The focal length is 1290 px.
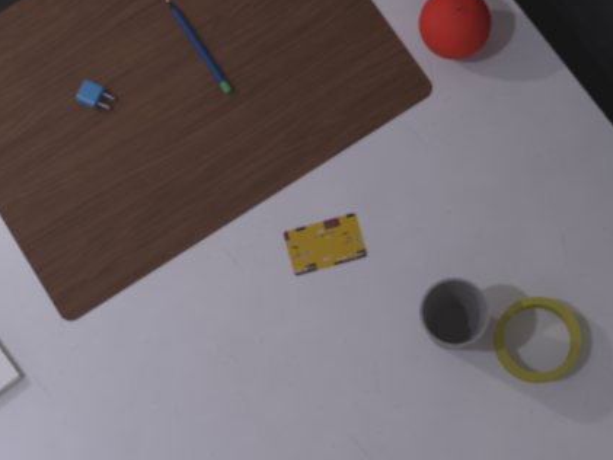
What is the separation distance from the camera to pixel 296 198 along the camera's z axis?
149.6 centimetres

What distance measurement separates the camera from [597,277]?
145.5 centimetres

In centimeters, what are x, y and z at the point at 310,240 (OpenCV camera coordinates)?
(0.5, 1.2, 148.2)

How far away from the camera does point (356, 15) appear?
1546mm

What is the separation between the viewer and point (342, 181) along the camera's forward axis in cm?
149.8

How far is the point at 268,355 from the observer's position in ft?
4.766

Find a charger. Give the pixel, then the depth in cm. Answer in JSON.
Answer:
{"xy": [92, 95], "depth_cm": 152.2}

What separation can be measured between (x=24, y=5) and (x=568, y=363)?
2.534 feet

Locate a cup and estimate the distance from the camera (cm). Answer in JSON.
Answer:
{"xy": [455, 313], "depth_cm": 144.9}

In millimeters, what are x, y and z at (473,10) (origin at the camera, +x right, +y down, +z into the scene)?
(189, -247, 1461)

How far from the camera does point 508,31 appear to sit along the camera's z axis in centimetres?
153.1

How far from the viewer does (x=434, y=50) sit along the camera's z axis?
1486 millimetres

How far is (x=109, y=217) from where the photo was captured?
4.925ft
